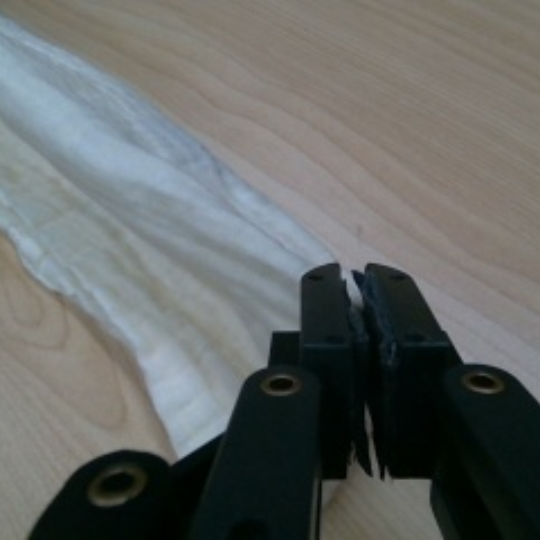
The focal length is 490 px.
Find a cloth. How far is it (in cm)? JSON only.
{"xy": [95, 212], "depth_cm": 18.3}
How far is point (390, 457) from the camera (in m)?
0.078
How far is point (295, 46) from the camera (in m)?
0.244
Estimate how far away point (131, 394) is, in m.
0.147
